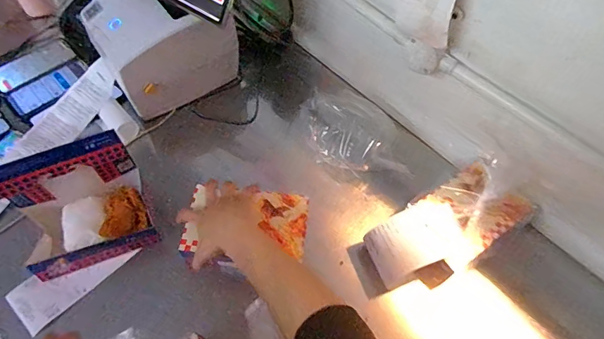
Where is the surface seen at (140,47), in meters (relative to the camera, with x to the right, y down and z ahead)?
(-0.260, -0.196, 0.657)

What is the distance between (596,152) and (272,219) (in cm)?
42.4

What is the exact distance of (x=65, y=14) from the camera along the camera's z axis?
0.849 meters

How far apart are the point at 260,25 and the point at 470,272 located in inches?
22.40

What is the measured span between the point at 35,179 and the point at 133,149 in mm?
215

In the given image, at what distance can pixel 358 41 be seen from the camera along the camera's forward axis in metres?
0.694

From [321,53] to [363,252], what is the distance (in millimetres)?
354

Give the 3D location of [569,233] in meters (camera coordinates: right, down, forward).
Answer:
(0.390, 0.094, 0.609)

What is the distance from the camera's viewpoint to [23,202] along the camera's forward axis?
570 mm

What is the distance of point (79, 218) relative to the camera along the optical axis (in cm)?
60.7

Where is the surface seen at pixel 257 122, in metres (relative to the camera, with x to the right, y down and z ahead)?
(-0.095, -0.099, 0.869)

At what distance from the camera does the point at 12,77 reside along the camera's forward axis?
2.560ft

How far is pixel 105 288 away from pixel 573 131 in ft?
2.193

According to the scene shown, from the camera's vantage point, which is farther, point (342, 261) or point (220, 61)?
point (220, 61)

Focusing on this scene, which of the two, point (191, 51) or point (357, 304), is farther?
point (191, 51)

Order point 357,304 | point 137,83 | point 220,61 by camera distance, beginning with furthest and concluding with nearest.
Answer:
point 220,61 > point 137,83 > point 357,304

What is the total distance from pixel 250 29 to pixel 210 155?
266 mm

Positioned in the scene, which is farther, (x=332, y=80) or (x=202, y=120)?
(x=202, y=120)

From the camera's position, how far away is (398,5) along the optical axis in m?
0.574

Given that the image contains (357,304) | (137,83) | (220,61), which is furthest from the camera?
(220,61)

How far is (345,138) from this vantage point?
2.258 ft

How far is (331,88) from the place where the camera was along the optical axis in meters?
0.747

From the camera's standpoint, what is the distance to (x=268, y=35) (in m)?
0.805
